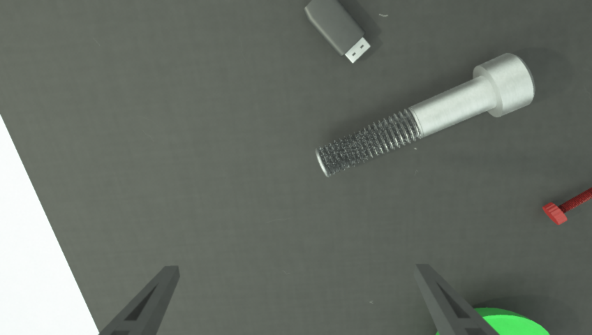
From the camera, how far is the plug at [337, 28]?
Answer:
0.186 metres.
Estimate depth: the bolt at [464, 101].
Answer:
0.186 metres.
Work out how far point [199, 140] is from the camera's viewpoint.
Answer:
0.226 metres.
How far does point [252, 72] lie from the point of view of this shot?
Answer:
0.207 metres.
